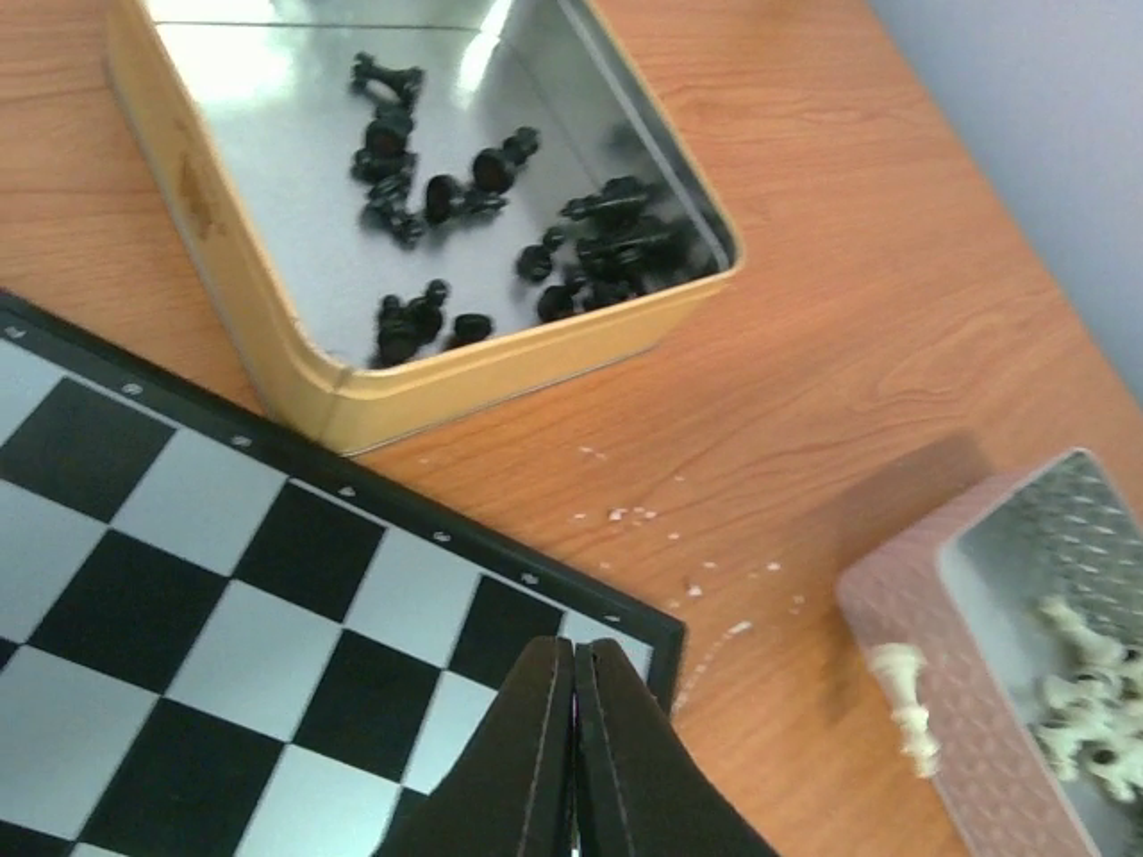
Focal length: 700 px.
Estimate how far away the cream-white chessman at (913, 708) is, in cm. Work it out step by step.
Physical size ≈ 5.2 cm
Opposite edges: (890, 645), (937, 769)
Size in the image = √((937 − 890)² + (769 − 645)²) = 133 px
Depth = focal length × physical size / size in the image = 700 × 5.2 / 133 = 27.4 cm
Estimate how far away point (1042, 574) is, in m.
0.378
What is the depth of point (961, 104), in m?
0.624
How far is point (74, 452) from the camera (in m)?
0.180
